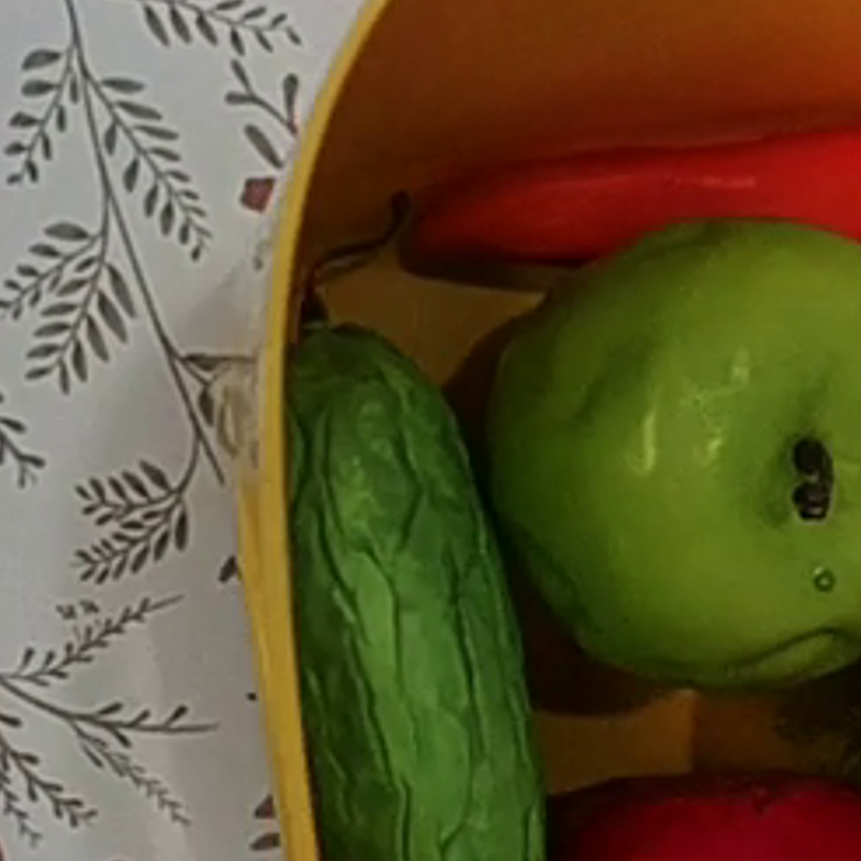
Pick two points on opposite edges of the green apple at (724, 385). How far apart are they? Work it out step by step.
True size: about 6.7 cm
Edges: (724, 222), (724, 687)
Size in pixels = 687 - 222 = 465 px
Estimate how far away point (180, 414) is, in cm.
20.3
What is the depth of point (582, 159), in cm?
20.1
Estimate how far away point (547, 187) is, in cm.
20.0
